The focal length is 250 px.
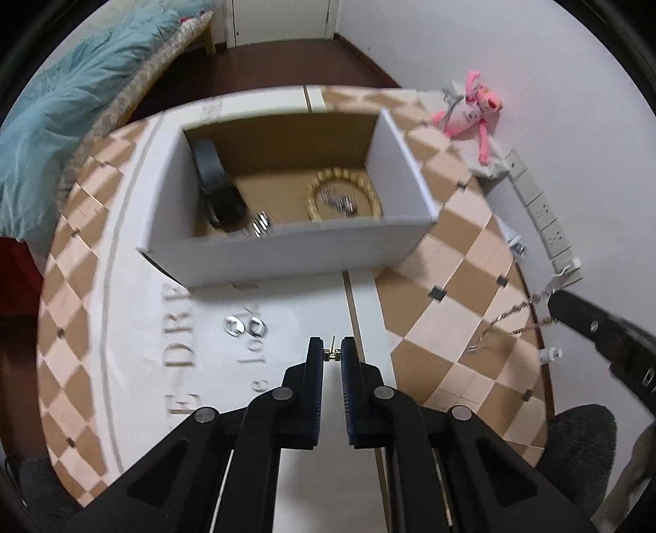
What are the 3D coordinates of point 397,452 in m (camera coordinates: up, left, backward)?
(-0.043, -0.017, -0.050)

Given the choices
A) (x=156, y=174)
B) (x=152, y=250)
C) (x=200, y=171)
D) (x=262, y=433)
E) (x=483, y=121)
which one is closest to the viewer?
(x=262, y=433)

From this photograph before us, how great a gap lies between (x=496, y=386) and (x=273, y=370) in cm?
19.4

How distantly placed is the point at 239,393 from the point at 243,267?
0.296ft

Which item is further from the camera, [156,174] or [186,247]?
[156,174]

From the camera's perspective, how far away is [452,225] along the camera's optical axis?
231 millimetres

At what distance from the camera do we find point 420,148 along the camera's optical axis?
0.891 ft

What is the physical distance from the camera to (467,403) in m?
0.169

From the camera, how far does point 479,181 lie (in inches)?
30.12

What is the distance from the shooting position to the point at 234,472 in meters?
0.042

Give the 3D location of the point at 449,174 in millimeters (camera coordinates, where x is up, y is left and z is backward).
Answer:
(125, -144, -260)

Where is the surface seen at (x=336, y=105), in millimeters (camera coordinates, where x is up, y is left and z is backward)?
(242, -10, -291)

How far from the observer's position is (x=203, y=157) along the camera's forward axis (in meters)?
0.165

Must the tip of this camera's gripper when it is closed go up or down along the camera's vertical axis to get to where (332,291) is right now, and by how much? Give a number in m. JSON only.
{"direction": "up", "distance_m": 0.025}

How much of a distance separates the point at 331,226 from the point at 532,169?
771 millimetres

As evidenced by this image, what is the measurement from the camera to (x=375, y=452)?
15.2cm

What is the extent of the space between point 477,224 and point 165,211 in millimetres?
289

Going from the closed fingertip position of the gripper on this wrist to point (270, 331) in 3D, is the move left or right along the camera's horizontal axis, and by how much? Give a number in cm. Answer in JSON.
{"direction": "left", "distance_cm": 4.3}

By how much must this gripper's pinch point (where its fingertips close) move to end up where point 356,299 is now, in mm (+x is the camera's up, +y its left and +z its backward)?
(18, -21, -63)

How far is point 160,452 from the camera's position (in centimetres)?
4.3

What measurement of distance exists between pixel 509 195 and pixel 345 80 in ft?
3.681

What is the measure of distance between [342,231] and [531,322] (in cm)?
22.8

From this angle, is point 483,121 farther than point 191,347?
Yes

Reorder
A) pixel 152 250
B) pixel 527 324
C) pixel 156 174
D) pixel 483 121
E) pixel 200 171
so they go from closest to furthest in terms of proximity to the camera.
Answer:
1. pixel 152 250
2. pixel 200 171
3. pixel 527 324
4. pixel 156 174
5. pixel 483 121

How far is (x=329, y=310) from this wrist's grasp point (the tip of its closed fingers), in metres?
0.059

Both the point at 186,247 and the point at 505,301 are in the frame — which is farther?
the point at 505,301

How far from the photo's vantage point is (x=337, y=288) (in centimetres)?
19.6
